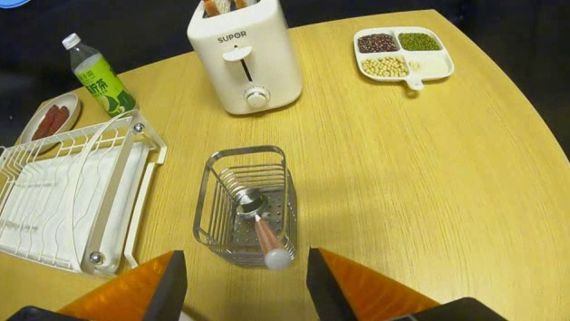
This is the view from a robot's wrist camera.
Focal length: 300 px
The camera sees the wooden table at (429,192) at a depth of 284 mm.
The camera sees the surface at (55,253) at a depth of 314 mm.
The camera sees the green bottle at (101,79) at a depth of 407 mm.
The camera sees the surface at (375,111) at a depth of 373 mm.
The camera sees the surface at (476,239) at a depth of 237 mm.
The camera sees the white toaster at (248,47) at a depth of 320 mm.
